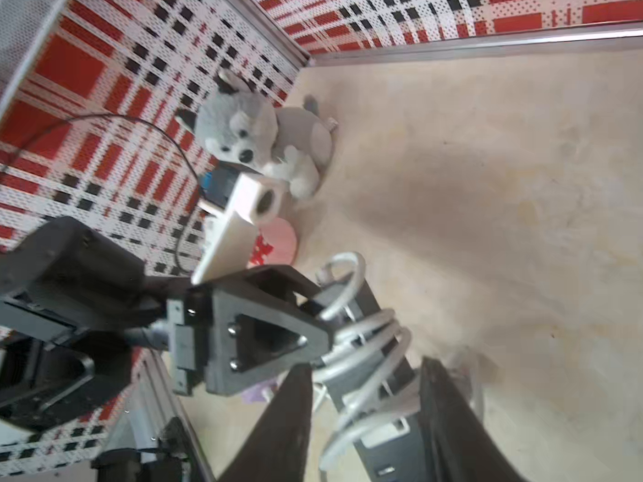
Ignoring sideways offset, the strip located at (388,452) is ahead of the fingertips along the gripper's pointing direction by 5.0 centimetres.
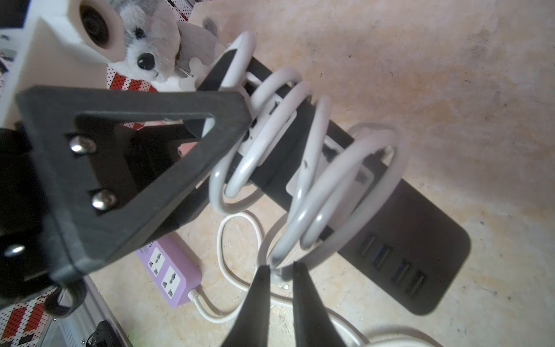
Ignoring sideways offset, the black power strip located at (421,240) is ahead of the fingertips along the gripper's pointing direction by 1.1 centimetres.
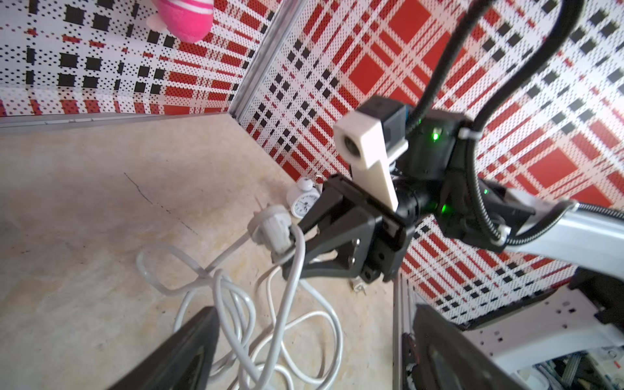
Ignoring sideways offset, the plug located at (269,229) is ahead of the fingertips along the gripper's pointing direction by 6.5 centimetres.
